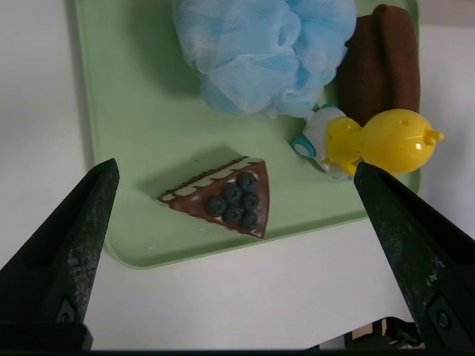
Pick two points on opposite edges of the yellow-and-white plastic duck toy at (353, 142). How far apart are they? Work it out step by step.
Physical size ~ 11.8 cm
Edges: (294, 139), (434, 148)
Size in the image = sqrt((434 - 294)**2 + (148 - 139)**2) = 140 px
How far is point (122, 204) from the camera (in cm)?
27.1
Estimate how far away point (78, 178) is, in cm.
25.7
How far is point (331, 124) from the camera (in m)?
0.301
